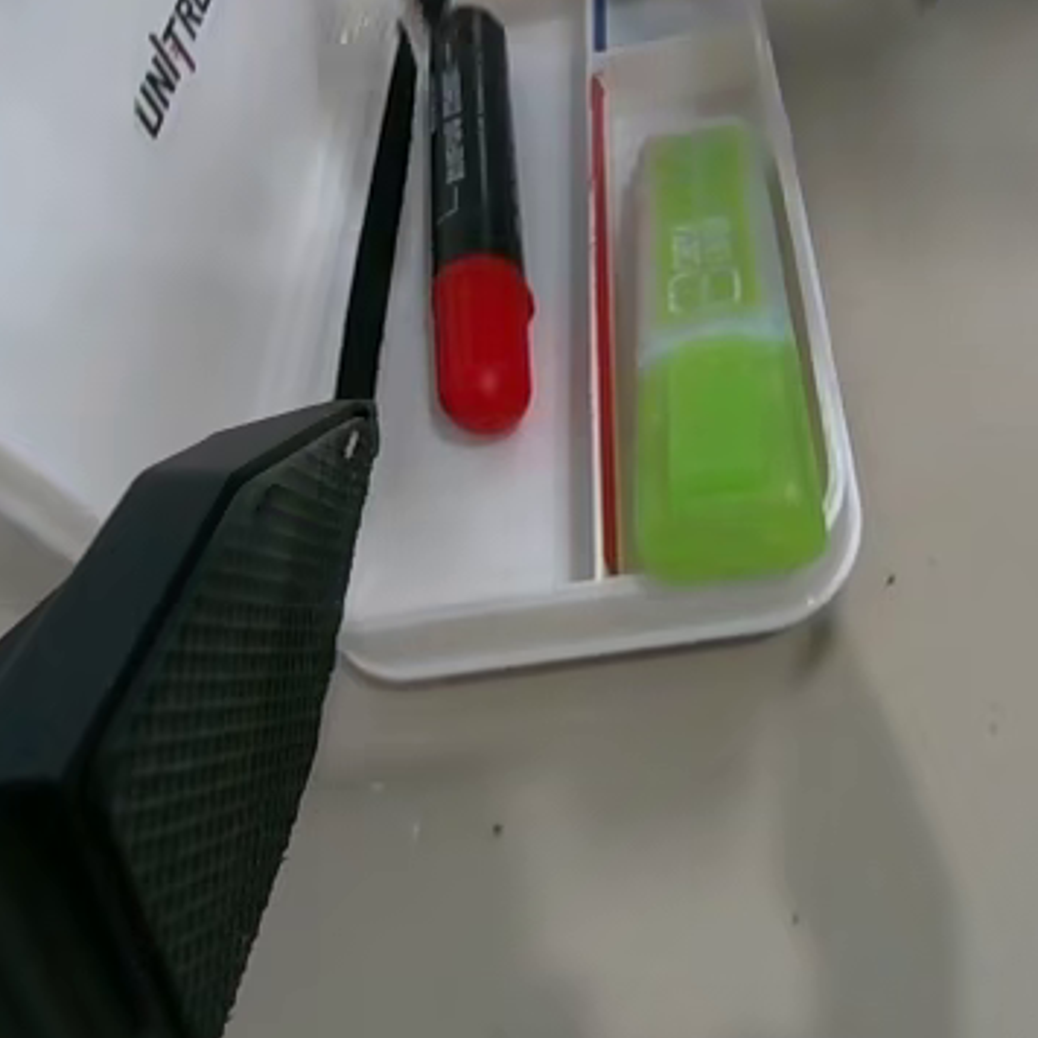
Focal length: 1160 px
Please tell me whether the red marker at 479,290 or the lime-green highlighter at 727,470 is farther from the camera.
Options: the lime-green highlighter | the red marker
the red marker
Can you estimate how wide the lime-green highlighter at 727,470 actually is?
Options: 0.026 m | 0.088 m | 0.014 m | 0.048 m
0.026 m
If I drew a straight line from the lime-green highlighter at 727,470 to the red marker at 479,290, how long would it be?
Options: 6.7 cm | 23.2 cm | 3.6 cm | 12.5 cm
6.7 cm
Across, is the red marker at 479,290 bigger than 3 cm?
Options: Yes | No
No
